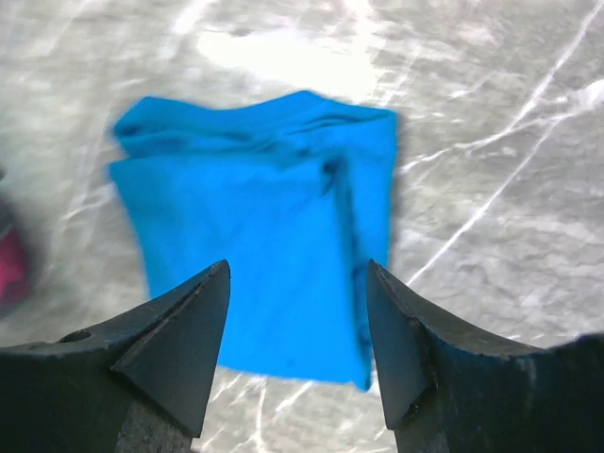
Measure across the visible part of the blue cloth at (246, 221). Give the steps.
Actual span ≈ 22.5 cm
Edge pixels: (231, 367), (259, 104)
Apparent span = sqrt((259 - 231)^2 + (367 - 104)^2) = 264 px
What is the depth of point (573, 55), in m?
0.215
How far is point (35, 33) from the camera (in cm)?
31.9
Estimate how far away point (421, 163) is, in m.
0.256
